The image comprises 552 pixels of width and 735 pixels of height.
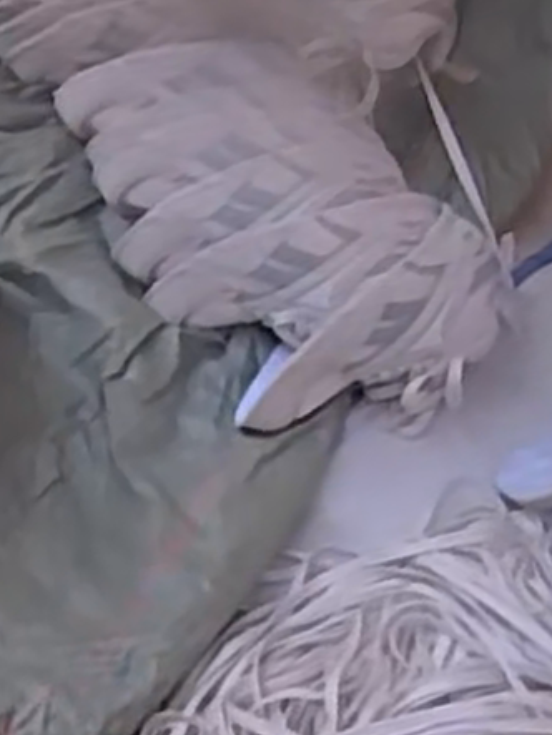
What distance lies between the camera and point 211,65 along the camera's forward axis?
3.082 feet

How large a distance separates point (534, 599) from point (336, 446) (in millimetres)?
186

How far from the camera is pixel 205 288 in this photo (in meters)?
0.894

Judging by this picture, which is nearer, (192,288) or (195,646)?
(195,646)

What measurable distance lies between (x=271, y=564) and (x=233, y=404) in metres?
0.131

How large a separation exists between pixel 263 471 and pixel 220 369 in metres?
0.100

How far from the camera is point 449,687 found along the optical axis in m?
0.724

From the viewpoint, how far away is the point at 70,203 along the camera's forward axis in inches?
38.02

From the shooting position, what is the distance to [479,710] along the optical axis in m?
0.714

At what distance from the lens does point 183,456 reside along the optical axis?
2.846ft

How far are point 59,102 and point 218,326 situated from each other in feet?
0.759

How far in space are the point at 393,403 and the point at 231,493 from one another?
156 mm

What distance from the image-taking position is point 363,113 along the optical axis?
911 mm

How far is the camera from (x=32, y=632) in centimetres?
79.0

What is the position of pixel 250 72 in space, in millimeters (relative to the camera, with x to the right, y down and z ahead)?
(-19, -217, 926)

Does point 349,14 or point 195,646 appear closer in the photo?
point 195,646

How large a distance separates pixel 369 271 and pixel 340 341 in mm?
51

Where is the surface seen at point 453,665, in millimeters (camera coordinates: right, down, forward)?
(98, 165, 738)

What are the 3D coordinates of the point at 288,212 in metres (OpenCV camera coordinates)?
(0.008, -0.106, 0.868)

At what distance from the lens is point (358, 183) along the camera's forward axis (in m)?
0.867
